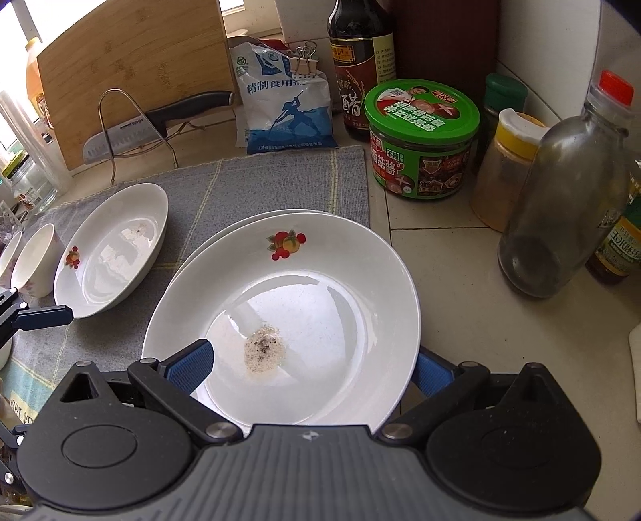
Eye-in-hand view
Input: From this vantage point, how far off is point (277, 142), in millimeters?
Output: 321
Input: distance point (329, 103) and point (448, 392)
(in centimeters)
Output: 32.6
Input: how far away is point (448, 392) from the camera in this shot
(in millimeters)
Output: 71
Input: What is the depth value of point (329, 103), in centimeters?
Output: 30.3
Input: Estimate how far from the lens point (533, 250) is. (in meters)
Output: 0.162
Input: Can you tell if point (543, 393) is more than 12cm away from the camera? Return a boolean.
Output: False
